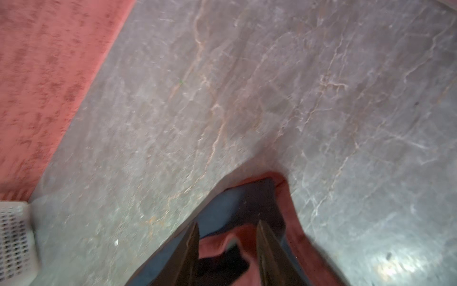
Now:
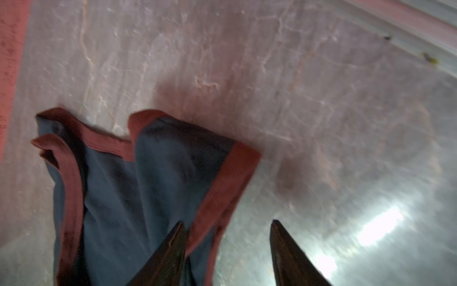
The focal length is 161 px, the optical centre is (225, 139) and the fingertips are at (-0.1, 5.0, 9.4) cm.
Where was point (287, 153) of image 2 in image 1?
[417, 159]
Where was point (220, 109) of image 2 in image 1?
[344, 108]
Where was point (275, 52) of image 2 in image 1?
[422, 67]
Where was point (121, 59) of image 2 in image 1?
[236, 47]
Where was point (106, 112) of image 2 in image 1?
[207, 91]
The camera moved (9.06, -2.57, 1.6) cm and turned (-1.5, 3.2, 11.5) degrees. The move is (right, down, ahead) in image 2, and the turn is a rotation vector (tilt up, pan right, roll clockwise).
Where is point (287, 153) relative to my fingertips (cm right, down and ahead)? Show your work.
Match in image 1: (417, 159)
Lens distortion: small
Without the rotation = (417, 159) rotated by (1.5, -3.2, -11.5) degrees = (396, 118)
Shift in x = 396 - 287 = 109 px
Pixels from centre = 396 - 225 = 171 px
Depth = (focal length × move right - pixels from centre × move ahead) / shift = (161 × 9.06 - 171 × 1.6) / 109 = (1458.66 - 273.6) / 109 = 1185.06 / 109 = 10.9 cm
Right of the camera = (x - centre x) × depth / focal length = (287 - 225) × 10.9 / 161 = 4.2 cm
Down from the camera = (y - centre y) × depth / focal length = (153 - 139) × 10.9 / 161 = 0.9 cm
From the fingertips = (right, down, depth) - fingertips = (4.2, 0.9, 10.9) - (-0.1, 5.0, 9.4) = (4.3, -4.1, 1.5) cm
Between the fingers? no
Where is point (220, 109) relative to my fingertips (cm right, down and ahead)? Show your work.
Match in image 1: (344, 108)
Lens distortion: small
Without the rotation = (344, 108) rotated by (1.5, -3.2, -11.5) degrees = (323, 83)
Shift in x = 323 - 220 = 103 px
Pixels from centre = 323 - 225 = 98 px
Depth = (focal length × move right - pixels from centre × move ahead) / shift = (161 × 9.06 - 98 × 1.6) / 103 = (1458.66 - 156.8) / 103 = 1301.86 / 103 = 12.6 cm
Right of the camera = (x - centre x) × depth / focal length = (220 - 225) × 12.6 / 161 = -0.4 cm
Down from the camera = (y - centre y) × depth / focal length = (109 - 139) × 12.6 / 161 = -2.3 cm
From the fingertips = (right, down, depth) - fingertips = (-0.4, -2.3, 12.6) - (-0.1, 5.0, 9.4) = (-0.3, -7.3, 3.2) cm
Between the fingers? no
